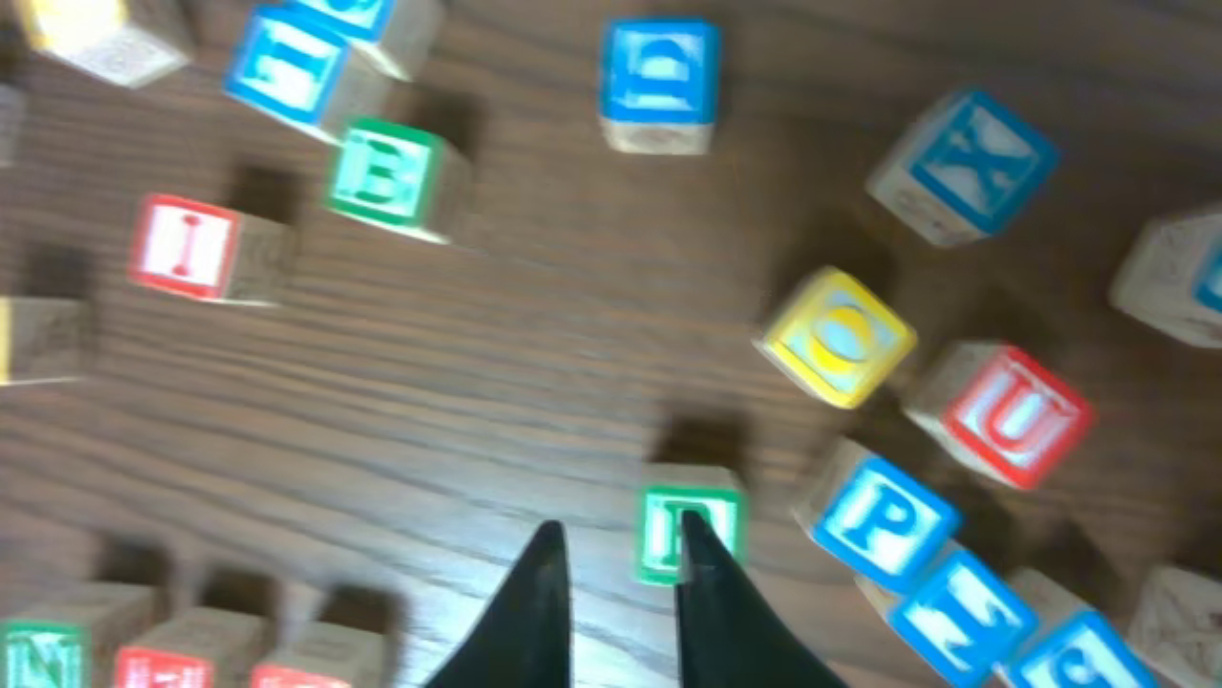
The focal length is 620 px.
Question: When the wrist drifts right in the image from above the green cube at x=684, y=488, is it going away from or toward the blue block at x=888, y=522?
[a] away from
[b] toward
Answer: [b] toward

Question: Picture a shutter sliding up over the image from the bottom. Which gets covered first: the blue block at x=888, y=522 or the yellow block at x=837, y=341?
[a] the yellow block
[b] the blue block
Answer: [b] the blue block

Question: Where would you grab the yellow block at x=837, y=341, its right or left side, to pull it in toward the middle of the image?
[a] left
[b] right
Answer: [a] left

